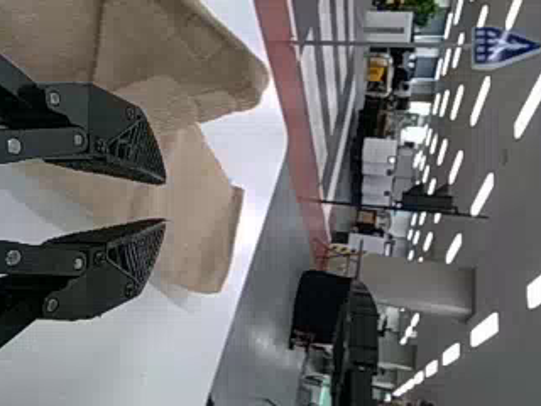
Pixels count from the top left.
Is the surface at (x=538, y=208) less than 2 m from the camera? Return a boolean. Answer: false
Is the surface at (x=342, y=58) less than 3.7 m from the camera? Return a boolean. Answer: false
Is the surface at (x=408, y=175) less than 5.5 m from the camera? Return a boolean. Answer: false
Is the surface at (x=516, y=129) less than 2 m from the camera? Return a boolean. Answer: false
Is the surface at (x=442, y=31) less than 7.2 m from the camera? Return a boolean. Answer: false
